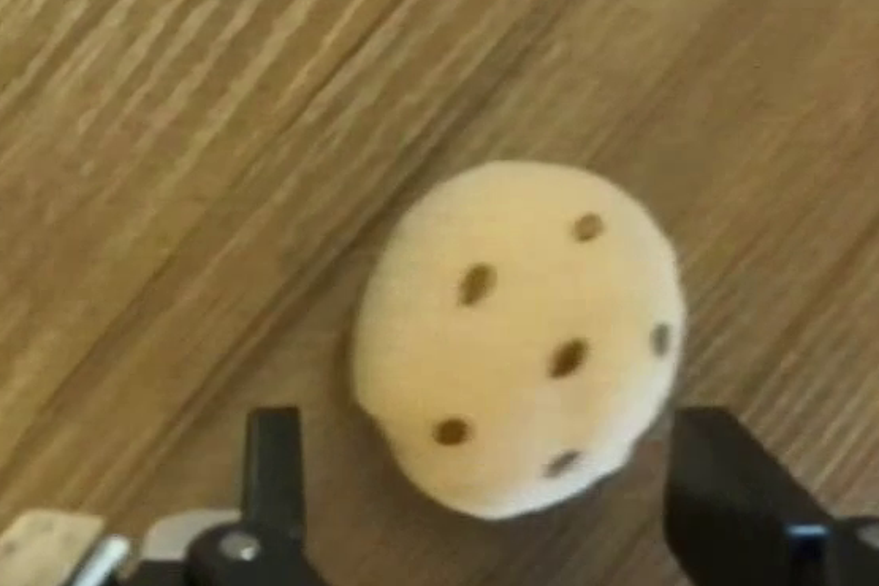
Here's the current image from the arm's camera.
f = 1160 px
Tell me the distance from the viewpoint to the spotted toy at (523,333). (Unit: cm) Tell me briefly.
16.8 centimeters from the camera.
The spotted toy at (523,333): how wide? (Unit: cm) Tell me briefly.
Just about 4.9 centimeters.
